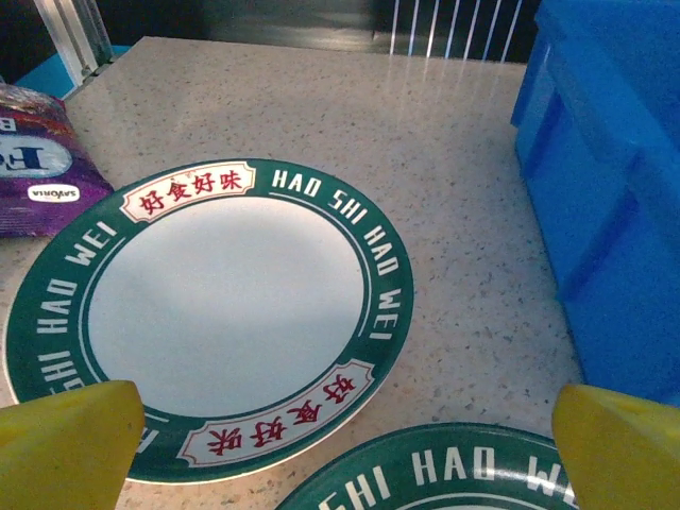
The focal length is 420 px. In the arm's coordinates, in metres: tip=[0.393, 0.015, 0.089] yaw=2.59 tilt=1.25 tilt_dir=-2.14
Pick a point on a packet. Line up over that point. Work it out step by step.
Packet: at (32, 158)
Spot straight below the gripper: (335, 485)
Offset right in the image ~ -0.172 m
Offset up in the image ~ 0.154 m
Image right, in the arm's axes = (cos(yaw), sin(yaw)) = (cos(2.59), sin(2.59)) = (-0.852, 0.524)
Image up, in the arm's axes = (-sin(yaw), cos(yaw)) = (-0.524, -0.852)
Move = offset right * image right + offset up * image up = -0.172 * (-0.852, 0.524) + 0.154 * (-0.524, -0.852) = (0.066, -0.221) m
Target = tip + move = (0.393, 0.015) + (0.066, -0.221) = (0.459, -0.206) m
Length of the move = sqrt(0.066**2 + (-0.221)**2) = 0.231 m
Lined up before the move (within 0.02 m)? 0.231 >= 0.02, so no
